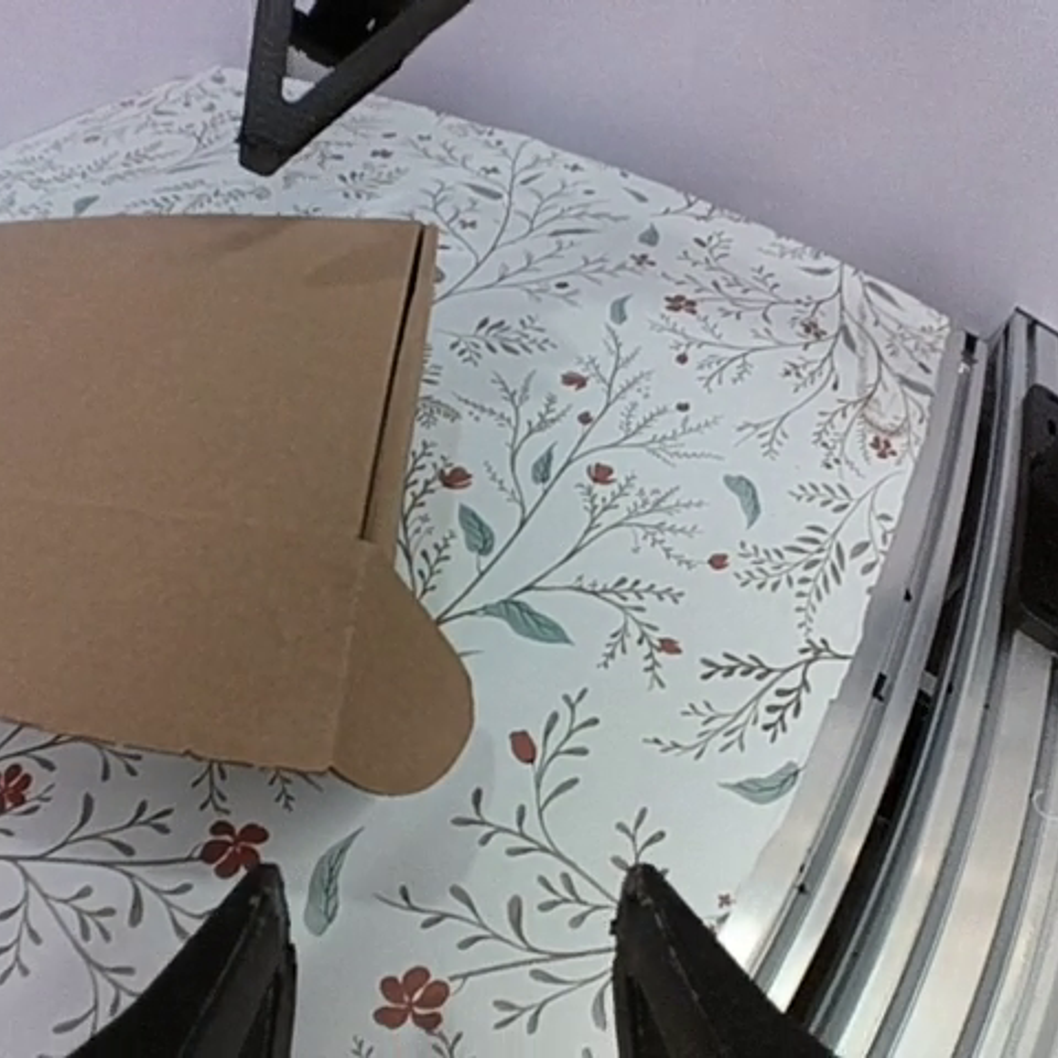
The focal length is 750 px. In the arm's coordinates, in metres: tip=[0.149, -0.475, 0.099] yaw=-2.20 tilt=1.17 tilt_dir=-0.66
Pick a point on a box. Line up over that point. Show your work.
Box: at (78, 463)
Going straight down, the gripper lands at: (426, 984)
Gap right in the image ~ -0.096 m
Gap up in the image ~ 0.107 m
Image right, in the arm's axes = (cos(yaw), sin(yaw)) = (cos(-2.20), sin(-2.20)) = (-0.589, -0.808)
Image up, in the arm's axes = (-sin(yaw), cos(yaw)) = (0.808, -0.589)
Move = gap right * image right + gap up * image up = -0.096 * (-0.589, -0.808) + 0.107 * (0.808, -0.589) = (0.143, 0.015) m
New position = tip + move = (0.149, -0.475) + (0.143, 0.015) = (0.292, -0.460) m
Distance to move = sqrt(0.143**2 + 0.015**2) = 0.144 m
Lined up before moving (within 0.02 m)? 0.144 >= 0.02, so no
